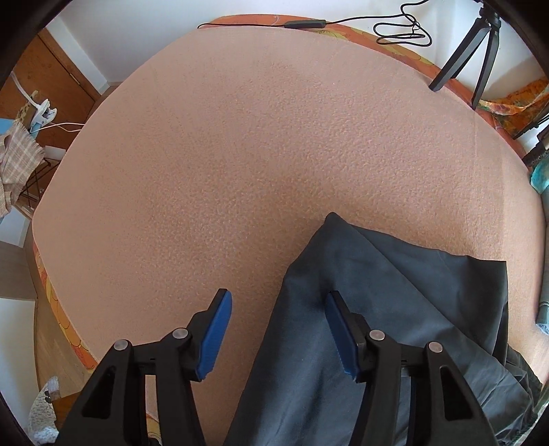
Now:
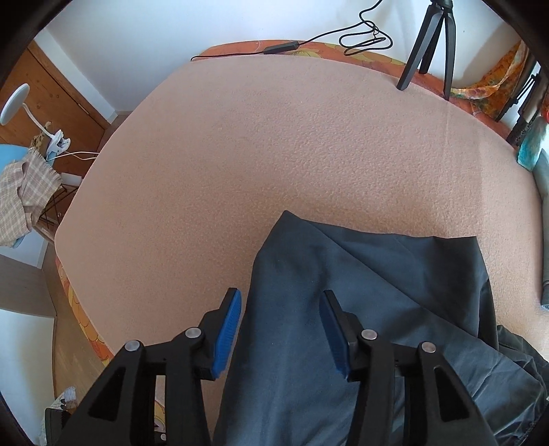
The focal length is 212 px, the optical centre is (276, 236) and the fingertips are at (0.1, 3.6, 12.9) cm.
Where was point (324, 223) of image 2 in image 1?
[372, 230]
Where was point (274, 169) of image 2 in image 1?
[306, 157]
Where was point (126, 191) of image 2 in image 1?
[113, 169]
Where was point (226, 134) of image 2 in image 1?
[243, 108]
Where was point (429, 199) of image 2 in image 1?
[462, 214]
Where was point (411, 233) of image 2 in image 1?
[446, 248]
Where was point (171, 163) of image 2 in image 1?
[171, 138]
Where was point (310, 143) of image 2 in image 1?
[347, 132]
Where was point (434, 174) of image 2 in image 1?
[467, 188]
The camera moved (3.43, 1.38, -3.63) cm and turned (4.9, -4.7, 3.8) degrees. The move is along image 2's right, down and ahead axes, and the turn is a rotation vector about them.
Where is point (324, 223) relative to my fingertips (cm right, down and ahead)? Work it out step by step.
In image 1: (372, 230)
Lens distortion: small
Corrected for the turn = (372, 230) rotated by (-4.9, 4.7, -3.8) degrees = (394, 241)
Disparity in x = 394 - 324 = 70 px
Pixels from centre = 394 - 276 = 118 px
Depth = (focal length · move right - pixels from centre · move ahead) / disparity = (212 · 3.43 - 118 · (-3.63)) / 70 = (727.16 - (-428.34)) / 70 = 1155.5 / 70 = 16.5 cm
Right of the camera = (x - centre x) · depth / focal length = (324 - 276) · 16.5 / 212 = 3.7 cm
Down from the camera = (y - centre y) · depth / focal length = (223 - 236) · 16.5 / 212 = -1.0 cm
Offset = (right, down, depth) - fingertips = (3.7, -1.0, 16.5) - (0.1, 3.6, 12.9) = (3.6, -4.6, 3.6) cm
Between the fingers? no
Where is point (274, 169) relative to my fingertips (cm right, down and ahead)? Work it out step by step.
In image 1: (306, 157)
Lens distortion: small
Corrected for the turn = (306, 157) rotated by (-4.9, 4.7, -3.8) degrees = (318, 174)
Disparity in x = 318 - 274 = 44 px
Pixels from centre = 318 - 276 = 42 px
Depth = (focal length · move right - pixels from centre · move ahead) / disparity = (212 · 3.43 - 42 · (-3.63)) / 44 = (727.16 - (-152.46)) / 44 = 879.62 / 44 = 20.0 cm
Right of the camera ≈ -0.1 cm
Down from the camera ≈ -6.5 cm
Offset = (right, down, depth) - fingertips = (-0.1, -6.5, 20.0) - (0.1, 3.6, 12.9) = (-0.2, -10.1, 7.1) cm
Between the fingers? no
